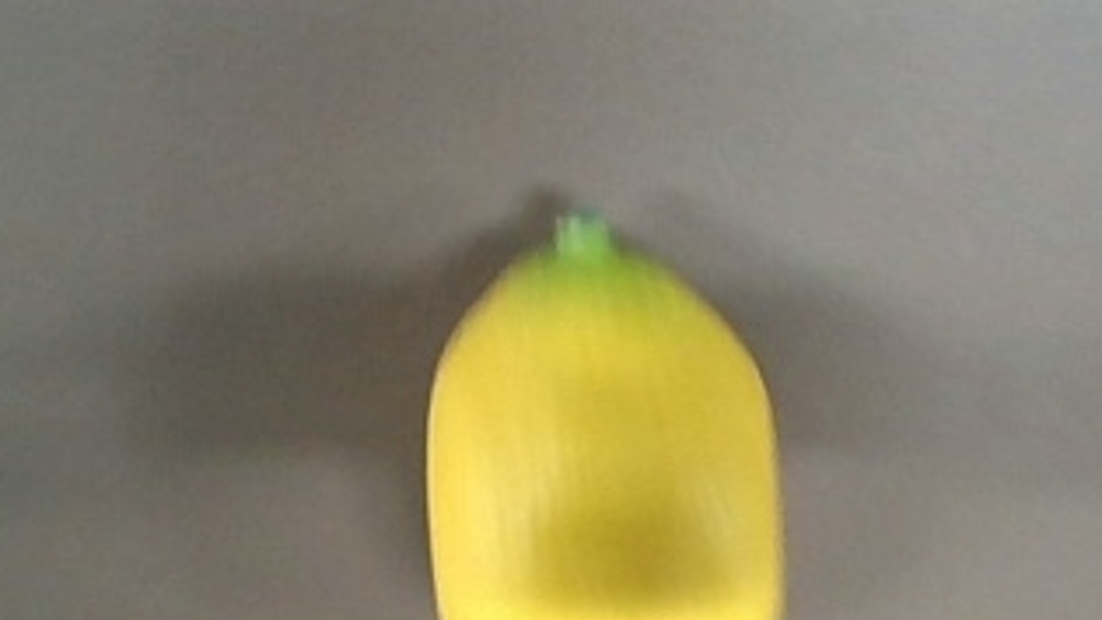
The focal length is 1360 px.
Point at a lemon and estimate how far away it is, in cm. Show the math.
Position in the image: (599, 432)
Opposite edges: (428, 498), (777, 481)
Size in pixels = √((777 - 428)² + (498 - 481)²) = 349 px
Physical size ≈ 5.6 cm
Depth = focal length · physical size / size in pixels = 1360 · 5.6 / 349 = 21.8 cm
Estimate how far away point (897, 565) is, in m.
0.272
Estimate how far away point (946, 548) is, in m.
0.270
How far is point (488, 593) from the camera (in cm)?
20.7
